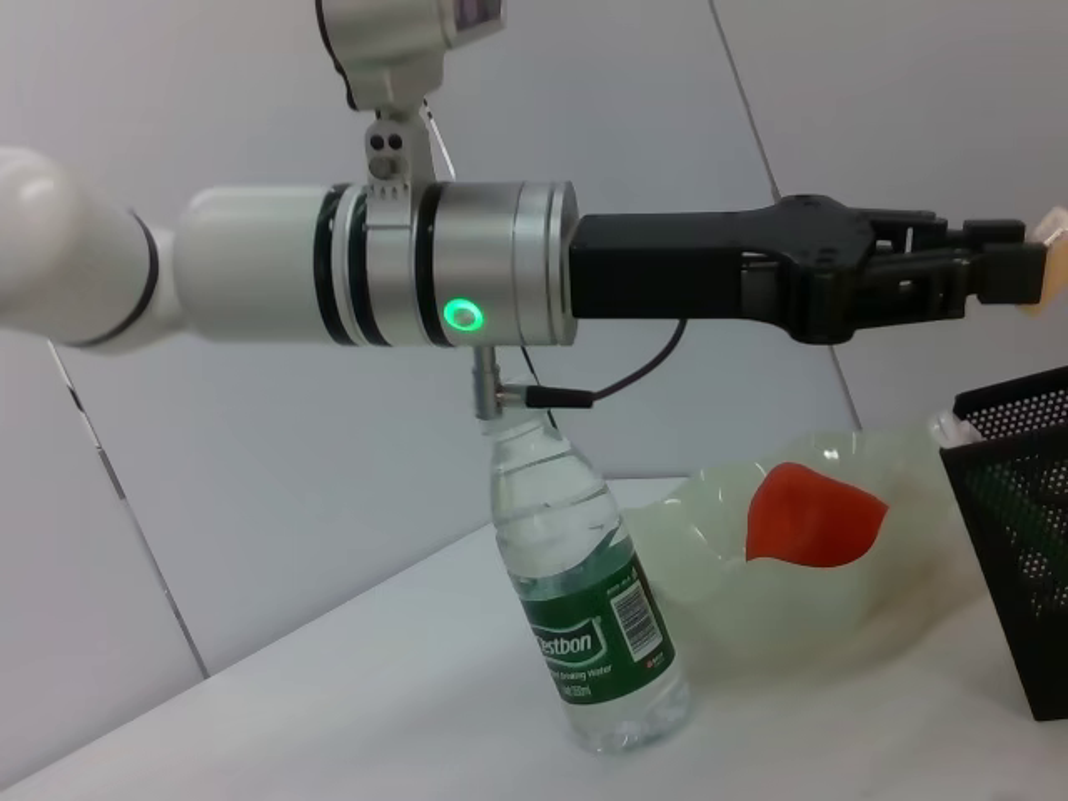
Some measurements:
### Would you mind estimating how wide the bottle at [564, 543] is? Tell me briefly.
Approximately 56 mm.

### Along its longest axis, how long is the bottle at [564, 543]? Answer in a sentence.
I'd say 159 mm.

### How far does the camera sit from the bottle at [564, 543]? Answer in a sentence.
It's about 441 mm away.

